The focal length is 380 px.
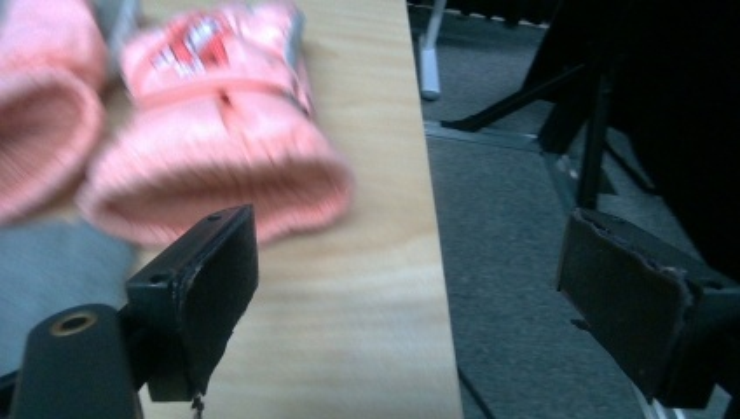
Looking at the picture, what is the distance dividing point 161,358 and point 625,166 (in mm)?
1529

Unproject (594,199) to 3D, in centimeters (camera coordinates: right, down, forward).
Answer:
(62.1, -2.5, 104.2)

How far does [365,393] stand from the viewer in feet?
0.44

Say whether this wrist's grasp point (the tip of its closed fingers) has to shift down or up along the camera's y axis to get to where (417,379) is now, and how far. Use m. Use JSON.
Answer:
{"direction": "down", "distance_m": 0.057}

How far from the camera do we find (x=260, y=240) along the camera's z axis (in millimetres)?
162

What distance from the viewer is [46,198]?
6.04 inches

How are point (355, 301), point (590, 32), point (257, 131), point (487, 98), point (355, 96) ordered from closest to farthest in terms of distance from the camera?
point (257, 131) → point (355, 301) → point (355, 96) → point (590, 32) → point (487, 98)

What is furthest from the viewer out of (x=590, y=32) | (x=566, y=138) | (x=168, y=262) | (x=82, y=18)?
(x=566, y=138)

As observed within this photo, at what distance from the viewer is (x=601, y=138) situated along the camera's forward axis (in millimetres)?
1044

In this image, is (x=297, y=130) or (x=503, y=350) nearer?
(x=297, y=130)

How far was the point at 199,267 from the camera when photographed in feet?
0.23

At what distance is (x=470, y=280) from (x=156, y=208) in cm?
83.6

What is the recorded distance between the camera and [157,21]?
29.5 centimetres

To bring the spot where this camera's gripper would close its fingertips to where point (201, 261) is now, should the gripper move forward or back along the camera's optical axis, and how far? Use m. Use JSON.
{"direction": "back", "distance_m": 0.042}

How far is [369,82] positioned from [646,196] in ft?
4.21

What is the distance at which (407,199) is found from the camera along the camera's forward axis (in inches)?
7.89

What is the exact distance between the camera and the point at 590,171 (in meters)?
1.04

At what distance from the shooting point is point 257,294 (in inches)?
6.05

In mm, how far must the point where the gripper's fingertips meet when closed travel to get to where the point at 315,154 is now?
45

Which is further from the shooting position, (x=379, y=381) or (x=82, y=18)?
(x=82, y=18)

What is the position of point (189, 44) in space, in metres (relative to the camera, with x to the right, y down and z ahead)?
(-0.091, -0.083, 0.191)

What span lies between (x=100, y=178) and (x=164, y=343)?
0.283 feet

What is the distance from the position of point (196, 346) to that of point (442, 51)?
5.843 ft

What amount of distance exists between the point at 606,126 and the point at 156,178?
119.9 centimetres

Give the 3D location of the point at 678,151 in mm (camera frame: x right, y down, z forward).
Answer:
(703, -132, 856)

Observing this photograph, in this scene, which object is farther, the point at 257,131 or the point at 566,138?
the point at 566,138

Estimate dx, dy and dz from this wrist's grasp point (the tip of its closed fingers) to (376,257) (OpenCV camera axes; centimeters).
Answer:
(-0.6, 1.6, 6.1)
